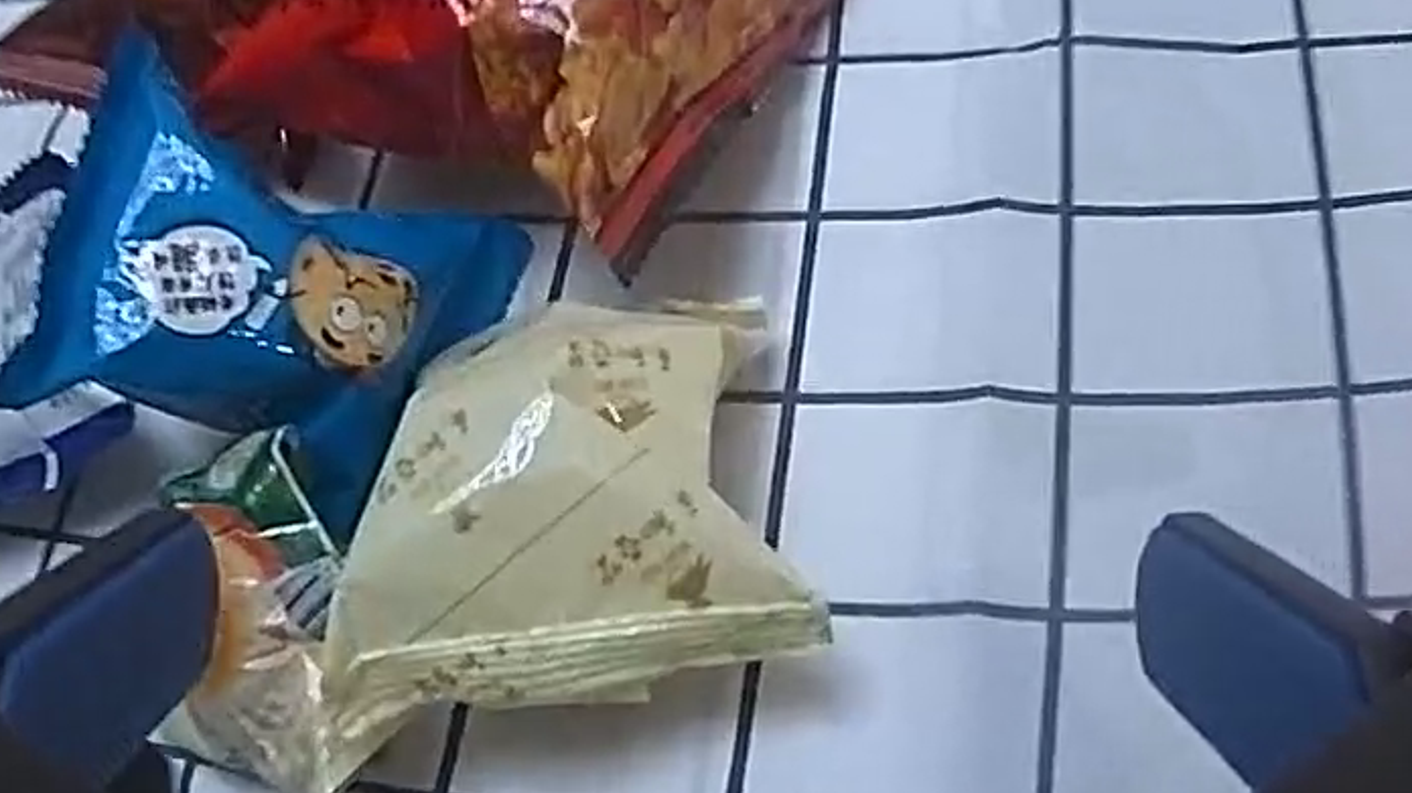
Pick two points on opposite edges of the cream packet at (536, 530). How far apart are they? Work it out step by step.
Physical size: about 5.7 cm
Opposite edges: (485, 338), (583, 704)
Size in the image = sqrt((583 - 485)^2 + (704 - 338)^2) = 379 px
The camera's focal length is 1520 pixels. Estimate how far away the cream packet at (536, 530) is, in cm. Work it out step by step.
Distance from the camera = focal length * physical size / size in the image = 1520 * 5.7 / 379 = 22.9 cm
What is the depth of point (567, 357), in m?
0.223
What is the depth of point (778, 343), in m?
0.270
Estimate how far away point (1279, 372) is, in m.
0.240
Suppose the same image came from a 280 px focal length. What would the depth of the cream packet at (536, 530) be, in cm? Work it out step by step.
Distance from the camera = focal length * physical size / size in the image = 280 * 5.7 / 379 = 4.2 cm
